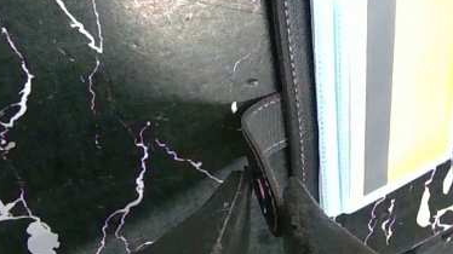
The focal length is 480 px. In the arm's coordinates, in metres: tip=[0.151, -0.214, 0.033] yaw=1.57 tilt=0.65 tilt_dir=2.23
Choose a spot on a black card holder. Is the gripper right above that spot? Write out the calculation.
Black card holder: at (281, 123)
Spot straight below the gripper: (265, 184)
Gap right in the image ≈ 0.016 m
Gap up in the image ≈ 0.010 m
Image right, in the arm's axes = (cos(yaw), sin(yaw)) = (cos(1.57), sin(1.57)) = (0.001, 1.000)
Image up, in the arm's axes = (-sin(yaw), cos(yaw)) = (-1.000, 0.001)
Move = gap right · image right + gap up · image up = 0.016 · (0.001, 1.000) + 0.010 · (-1.000, 0.001) = (-0.010, 0.016) m
Target = tip + move = (0.151, -0.214) + (-0.010, 0.016) = (0.141, -0.198) m
Length of the move = √((-0.010)² + 0.016²) = 0.019 m
Lined up (within 0.02 m)? 0.019 < 0.02, so yes
